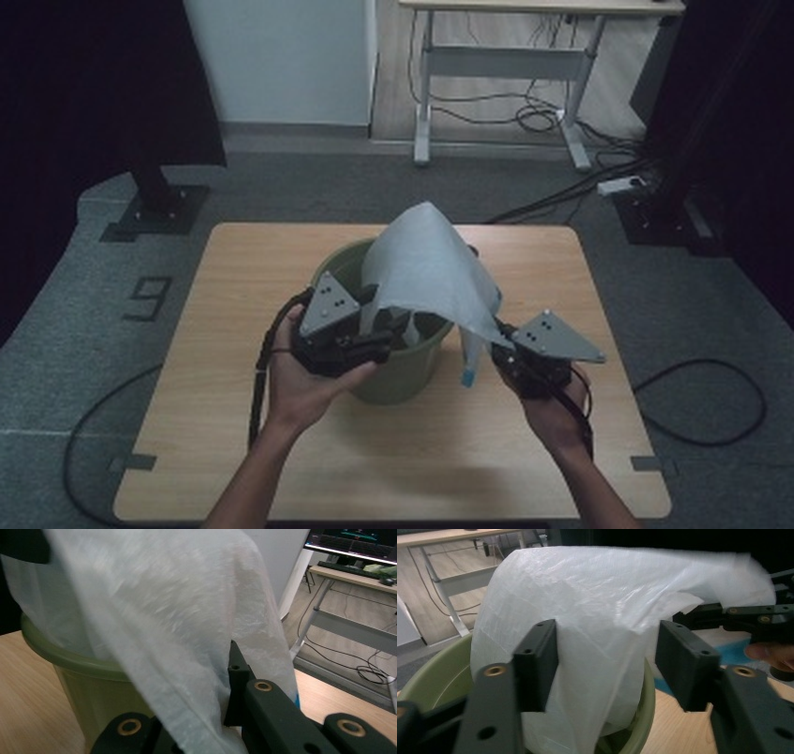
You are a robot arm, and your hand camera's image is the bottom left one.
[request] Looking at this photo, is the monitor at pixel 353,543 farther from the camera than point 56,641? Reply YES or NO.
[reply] YES
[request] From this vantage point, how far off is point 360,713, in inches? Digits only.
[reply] 16.3
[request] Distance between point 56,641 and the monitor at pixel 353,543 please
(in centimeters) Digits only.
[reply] 179.4
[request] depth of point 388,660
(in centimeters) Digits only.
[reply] 188.6
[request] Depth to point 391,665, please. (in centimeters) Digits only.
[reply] 181.7
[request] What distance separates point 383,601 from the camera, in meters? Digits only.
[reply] 3.694
